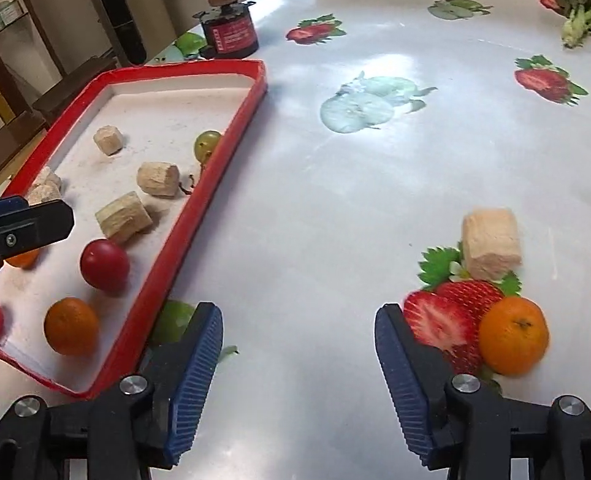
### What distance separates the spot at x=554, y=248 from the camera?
approx. 18.1 centimetres

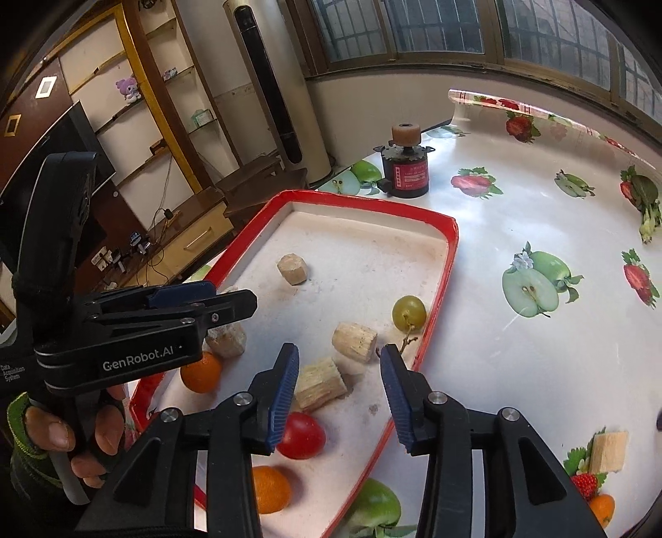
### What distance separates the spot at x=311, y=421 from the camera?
approx. 13.8 centimetres

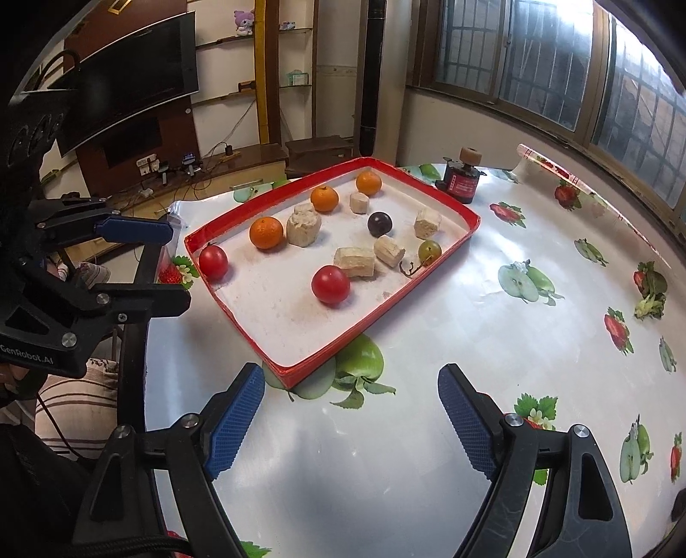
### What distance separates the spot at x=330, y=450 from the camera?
approx. 15.3 centimetres

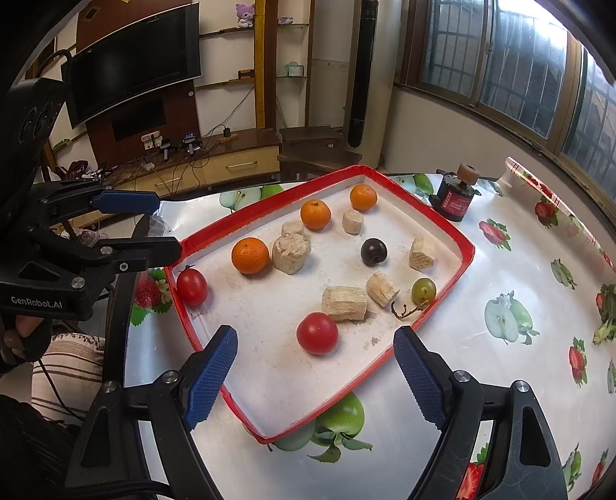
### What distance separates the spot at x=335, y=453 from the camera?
approx. 13.2 centimetres

